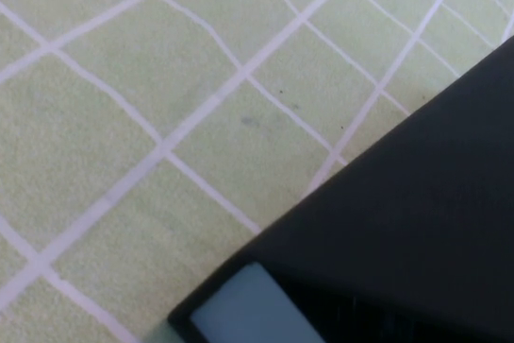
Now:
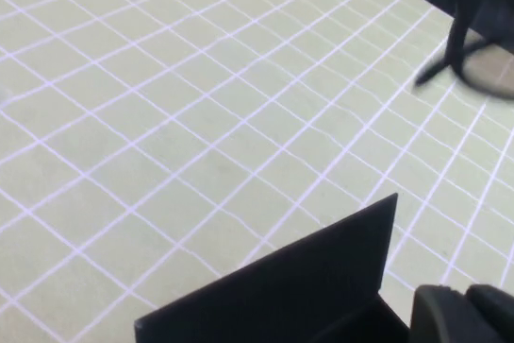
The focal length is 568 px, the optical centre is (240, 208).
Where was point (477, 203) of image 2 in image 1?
out of view
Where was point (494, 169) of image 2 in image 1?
out of view
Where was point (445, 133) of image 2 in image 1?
out of view
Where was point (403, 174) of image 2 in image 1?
out of view
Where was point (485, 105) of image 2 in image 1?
out of view
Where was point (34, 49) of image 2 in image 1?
out of view
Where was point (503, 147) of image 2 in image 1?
out of view
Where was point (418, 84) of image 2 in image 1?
out of view
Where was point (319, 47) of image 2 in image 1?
out of view
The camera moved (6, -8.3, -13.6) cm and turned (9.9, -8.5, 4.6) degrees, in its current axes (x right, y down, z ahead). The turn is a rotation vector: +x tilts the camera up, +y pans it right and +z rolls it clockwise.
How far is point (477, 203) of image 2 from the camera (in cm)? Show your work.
In image 1: out of view, so can't triangulate
Estimated depth ≈ 48.6 cm
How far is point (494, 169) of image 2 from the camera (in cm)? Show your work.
In image 1: out of view, so can't triangulate
Estimated depth ≈ 52.8 cm
